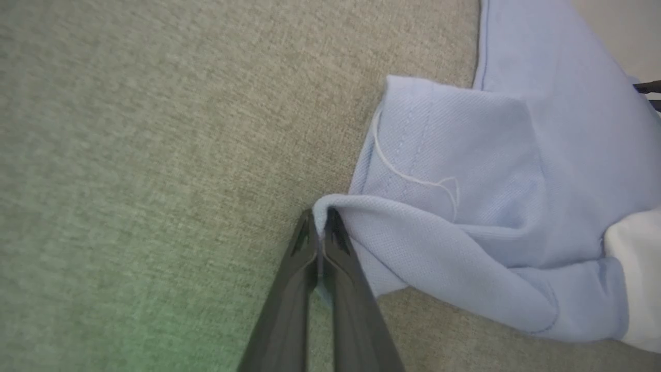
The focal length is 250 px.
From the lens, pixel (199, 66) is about 8.6 centimetres away.
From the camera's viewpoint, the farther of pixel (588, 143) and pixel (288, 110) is pixel (588, 143).
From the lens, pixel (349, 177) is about 10.1 centimetres away.
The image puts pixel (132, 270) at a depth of 7.7 centimetres.
